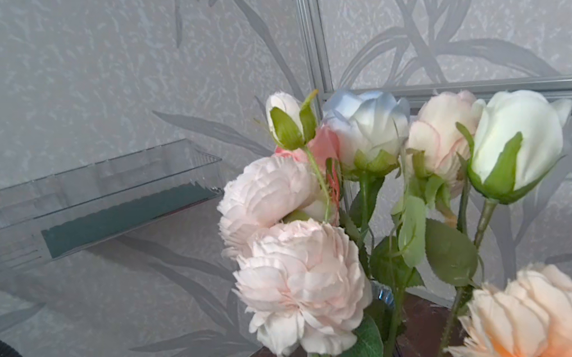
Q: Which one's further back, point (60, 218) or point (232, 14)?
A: My answer is point (232, 14).
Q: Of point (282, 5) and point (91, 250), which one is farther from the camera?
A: Point (282, 5).
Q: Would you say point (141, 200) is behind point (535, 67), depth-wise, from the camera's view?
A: Yes.
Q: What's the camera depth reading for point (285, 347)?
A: Somewhere near 7.1 inches.
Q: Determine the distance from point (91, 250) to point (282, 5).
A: It comes to 20.9 inches.
